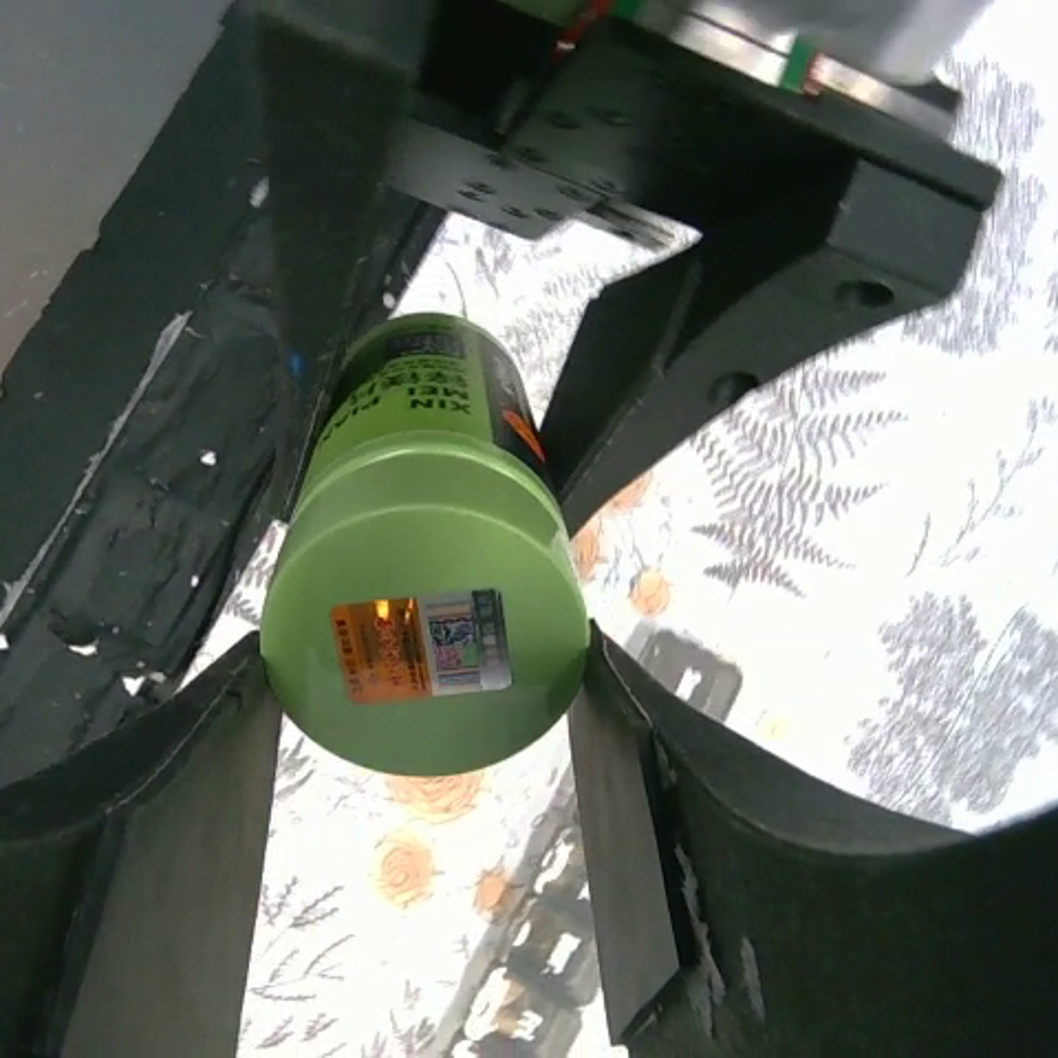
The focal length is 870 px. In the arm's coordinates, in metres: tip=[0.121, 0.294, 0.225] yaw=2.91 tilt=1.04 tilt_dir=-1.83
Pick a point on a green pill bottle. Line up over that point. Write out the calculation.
Green pill bottle: pixel (424, 622)
Where the gripper would land: (429, 649)
Error right in the image ~ -0.002 m
Error up in the image ~ 0.003 m
Image right, in the arm's axes = (cos(yaw), sin(yaw)) = (cos(2.91), sin(2.91)) = (-0.973, 0.230)
Image up, in the arm's axes = (-sin(yaw), cos(yaw)) = (-0.230, -0.973)
Move = error right * image right + error up * image up = -0.002 * (-0.973, 0.230) + 0.003 * (-0.230, -0.973) = (0.001, -0.003) m
Goal = tip + move = (0.121, 0.294) + (0.001, -0.003) = (0.122, 0.291) m
Length of the move = sqrt(0.001**2 + (-0.003)**2) = 0.003 m
Lined up before the move (within 0.02 m)? 0.003 < 0.02, so yes
